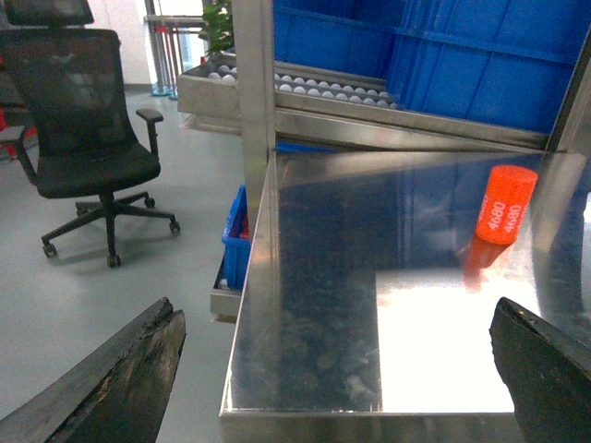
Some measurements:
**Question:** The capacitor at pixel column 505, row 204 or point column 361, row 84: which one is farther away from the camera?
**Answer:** Point column 361, row 84.

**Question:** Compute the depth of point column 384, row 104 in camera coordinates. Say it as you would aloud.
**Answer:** Ninety-seven centimetres.

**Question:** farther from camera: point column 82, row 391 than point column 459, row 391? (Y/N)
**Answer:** N.

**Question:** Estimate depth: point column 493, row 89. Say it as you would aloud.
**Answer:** Seventy-seven centimetres.

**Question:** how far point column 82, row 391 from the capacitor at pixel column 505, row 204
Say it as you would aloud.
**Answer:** Forty-five centimetres.

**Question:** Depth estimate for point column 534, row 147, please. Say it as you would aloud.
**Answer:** Seventy-eight centimetres.

